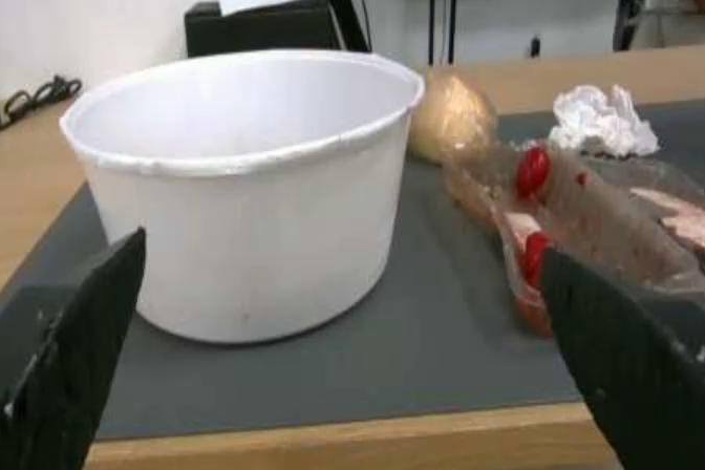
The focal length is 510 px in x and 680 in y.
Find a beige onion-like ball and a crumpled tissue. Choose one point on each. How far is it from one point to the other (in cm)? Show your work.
Beige onion-like ball: at (451, 115), depth ≈ 45.9 cm
Crumpled tissue: at (603, 121), depth ≈ 46.9 cm
Difference across the image ≈ 14.4 cm
Depth difference = 46.9 − 45.9 = 1.0 cm
Distance = √(difference across the image² + depth difference²) = √(14.4² + 1.0²) = 14.4 cm
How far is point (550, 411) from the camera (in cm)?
24.9
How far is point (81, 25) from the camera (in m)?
0.810
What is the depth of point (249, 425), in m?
0.257
